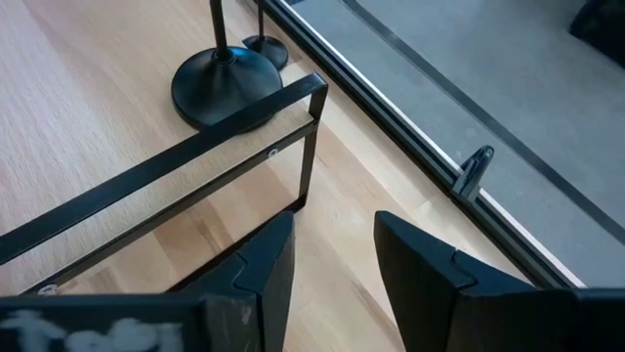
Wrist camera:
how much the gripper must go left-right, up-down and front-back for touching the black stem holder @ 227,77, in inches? Left: 2.3 inches, then up: 1.7 inches, then forward: 3.8 inches.
